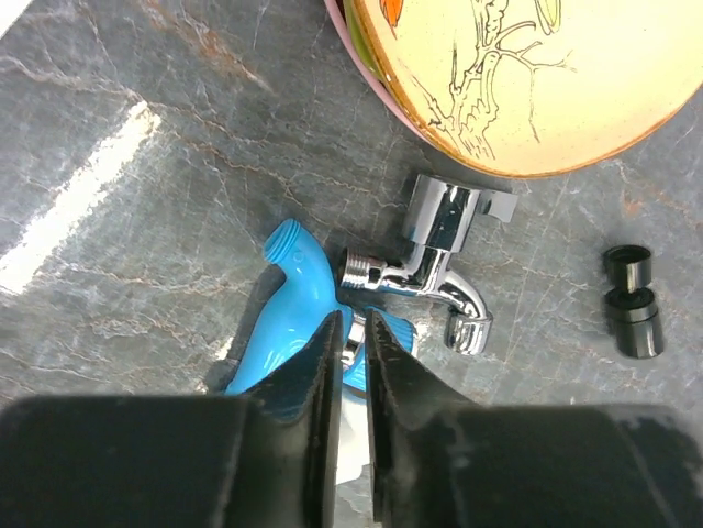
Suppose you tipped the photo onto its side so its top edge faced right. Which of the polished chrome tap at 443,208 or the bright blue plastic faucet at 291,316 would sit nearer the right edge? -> the polished chrome tap
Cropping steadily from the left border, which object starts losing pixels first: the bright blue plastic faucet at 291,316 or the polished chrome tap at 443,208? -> the bright blue plastic faucet
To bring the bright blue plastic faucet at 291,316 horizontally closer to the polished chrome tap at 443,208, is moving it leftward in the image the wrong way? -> yes
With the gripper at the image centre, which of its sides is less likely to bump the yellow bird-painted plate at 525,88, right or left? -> left
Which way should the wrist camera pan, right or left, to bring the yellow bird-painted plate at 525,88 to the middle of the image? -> right
